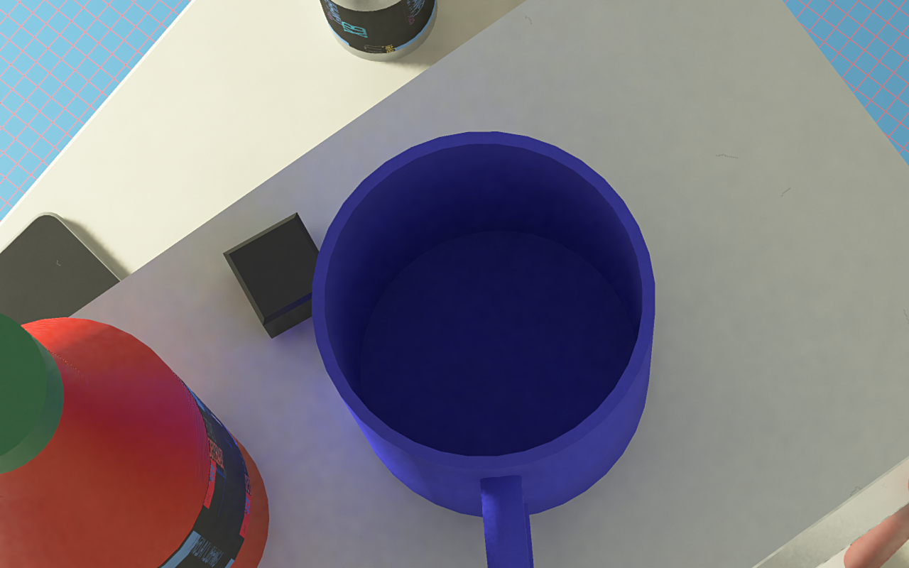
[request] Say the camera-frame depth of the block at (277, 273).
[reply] around 75.1 cm
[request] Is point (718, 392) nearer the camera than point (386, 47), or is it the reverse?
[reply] point (718, 392)
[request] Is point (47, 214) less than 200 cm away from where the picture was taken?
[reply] yes
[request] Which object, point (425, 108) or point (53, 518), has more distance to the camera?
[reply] point (425, 108)
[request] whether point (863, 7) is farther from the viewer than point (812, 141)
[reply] yes
